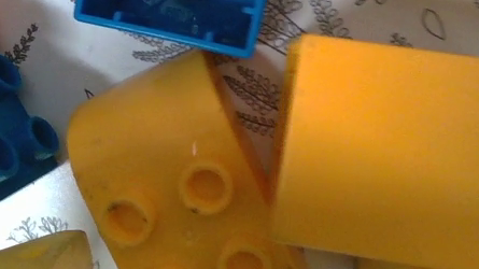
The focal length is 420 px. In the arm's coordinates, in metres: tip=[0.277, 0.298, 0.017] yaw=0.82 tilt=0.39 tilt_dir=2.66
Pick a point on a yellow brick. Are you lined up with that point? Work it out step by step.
Yellow brick: at (184, 229)
Going straight down, the gripper lands at: (223, 248)
Gap right in the picture ≈ -0.006 m
Gap up in the picture ≈ 0.011 m
Picture right, in the arm's axes = (cos(yaw), sin(yaw)) = (cos(0.82), sin(0.82)) = (0.682, 0.731)
Picture up, in the arm's axes = (-sin(yaw), cos(yaw)) = (-0.731, 0.682)
Move = gap right × picture right + gap up × picture up = -0.006 × (0.682, 0.731) + 0.011 × (-0.731, 0.682) = (-0.012, 0.003) m
Goal = tip + move = (0.277, 0.298) + (-0.012, 0.003) = (0.265, 0.301) m
Length of the move = √((-0.012)² + 0.003²) = 0.012 m
Lined up (within 0.02 m)? 0.012 < 0.02, so yes
